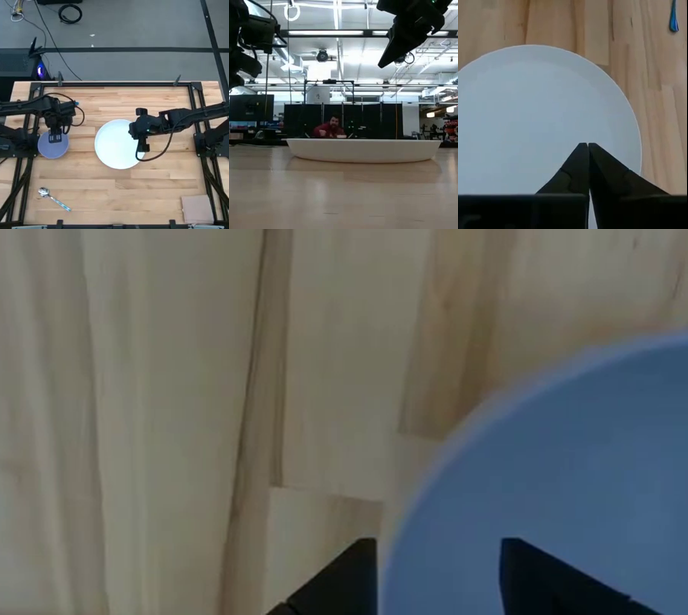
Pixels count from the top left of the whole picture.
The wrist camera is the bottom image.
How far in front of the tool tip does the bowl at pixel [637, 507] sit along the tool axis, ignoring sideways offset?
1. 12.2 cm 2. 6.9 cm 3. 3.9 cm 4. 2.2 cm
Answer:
2
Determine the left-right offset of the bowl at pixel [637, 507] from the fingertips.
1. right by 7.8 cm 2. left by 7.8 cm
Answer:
1
